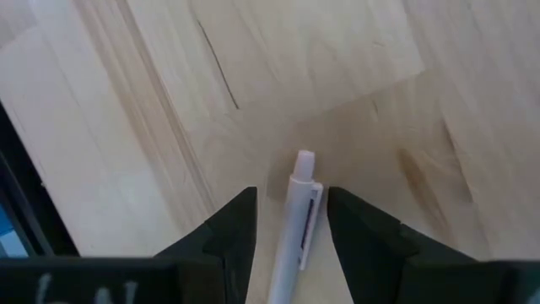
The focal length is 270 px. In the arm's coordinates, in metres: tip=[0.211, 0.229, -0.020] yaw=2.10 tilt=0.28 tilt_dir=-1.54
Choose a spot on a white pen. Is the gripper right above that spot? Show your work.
White pen: at (299, 215)
Where the gripper would land: (295, 198)
Offset right in the picture ≈ 0.003 m
Offset up in the picture ≈ -0.002 m
Picture right, in the arm's axes = (cos(yaw), sin(yaw)) = (cos(2.10), sin(2.10)) = (-0.505, 0.863)
Picture up, in the arm's axes = (-sin(yaw), cos(yaw)) = (-0.863, -0.505)
Move = offset right × picture right + offset up × picture up = 0.003 × (-0.505, 0.863) + (-0.002) × (-0.863, -0.505) = (0.000, 0.004) m
Goal = tip + move = (0.211, 0.229) + (0.000, 0.004) = (0.211, 0.233) m
Length of the move = √(0.000² + 0.004²) = 0.004 m
Lined up (within 0.02 m)? 0.004 < 0.02, so yes
